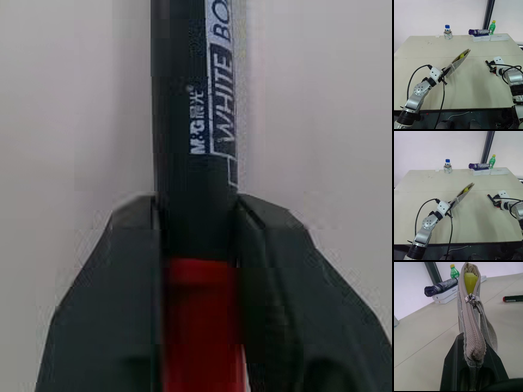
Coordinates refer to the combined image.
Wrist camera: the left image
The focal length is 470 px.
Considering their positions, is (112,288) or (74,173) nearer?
(112,288)

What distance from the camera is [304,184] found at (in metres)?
0.106

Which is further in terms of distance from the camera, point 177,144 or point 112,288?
point 177,144

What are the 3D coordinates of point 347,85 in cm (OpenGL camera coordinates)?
(3.5, 2.6, -11.3)

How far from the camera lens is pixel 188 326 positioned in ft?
0.278

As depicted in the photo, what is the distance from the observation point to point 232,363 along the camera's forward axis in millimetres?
87

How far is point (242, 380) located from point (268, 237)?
0.096ft

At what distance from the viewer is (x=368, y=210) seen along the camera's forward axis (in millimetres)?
109

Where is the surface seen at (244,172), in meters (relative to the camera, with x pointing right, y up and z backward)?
(0.010, 0.005, -0.105)

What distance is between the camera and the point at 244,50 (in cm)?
10.8

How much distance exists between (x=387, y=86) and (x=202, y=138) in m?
0.054

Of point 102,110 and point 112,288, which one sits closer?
point 112,288

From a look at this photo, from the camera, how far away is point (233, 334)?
8.8 cm

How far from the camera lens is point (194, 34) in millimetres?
91

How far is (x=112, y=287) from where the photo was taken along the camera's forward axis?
6.6 centimetres

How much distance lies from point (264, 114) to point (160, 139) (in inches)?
1.11

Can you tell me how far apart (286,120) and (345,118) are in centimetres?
1.4
